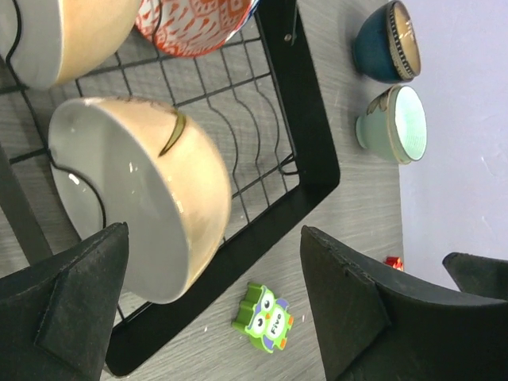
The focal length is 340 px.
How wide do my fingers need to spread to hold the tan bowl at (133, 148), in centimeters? I'd say 10.1 cm.
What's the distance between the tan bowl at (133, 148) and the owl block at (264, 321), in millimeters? About 256 mm, straight-line.
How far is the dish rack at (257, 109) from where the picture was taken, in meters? 0.353 m, roughly.
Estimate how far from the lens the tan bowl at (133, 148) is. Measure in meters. The camera is 0.142 m from the tan bowl at (133, 148).
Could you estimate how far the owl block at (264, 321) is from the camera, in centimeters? 33.8 cm, roughly.
